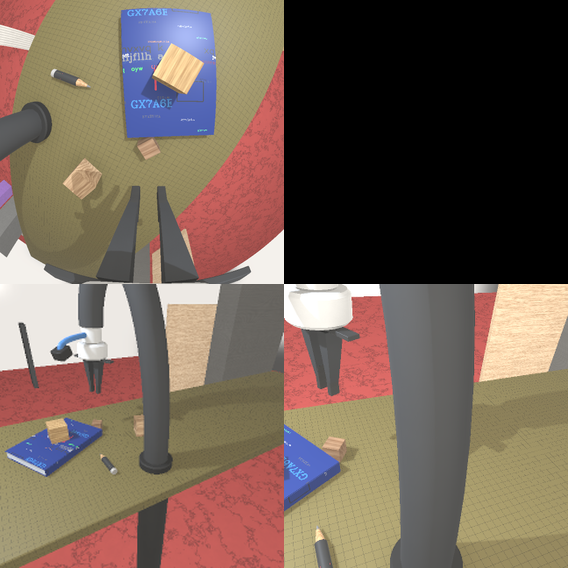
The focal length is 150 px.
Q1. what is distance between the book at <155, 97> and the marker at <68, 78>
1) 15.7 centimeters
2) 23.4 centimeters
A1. 1

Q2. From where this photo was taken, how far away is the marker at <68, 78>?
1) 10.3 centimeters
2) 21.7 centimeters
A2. 2

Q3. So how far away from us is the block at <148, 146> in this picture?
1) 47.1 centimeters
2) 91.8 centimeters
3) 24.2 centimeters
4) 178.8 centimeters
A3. 3

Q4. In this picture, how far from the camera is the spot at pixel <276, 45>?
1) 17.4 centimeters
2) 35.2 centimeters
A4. 1

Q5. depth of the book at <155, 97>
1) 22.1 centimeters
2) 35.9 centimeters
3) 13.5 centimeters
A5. 1

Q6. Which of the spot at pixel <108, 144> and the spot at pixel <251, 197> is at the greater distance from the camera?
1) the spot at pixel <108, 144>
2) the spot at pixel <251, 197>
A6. 2

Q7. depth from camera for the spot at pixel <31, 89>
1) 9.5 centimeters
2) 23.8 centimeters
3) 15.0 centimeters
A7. 2

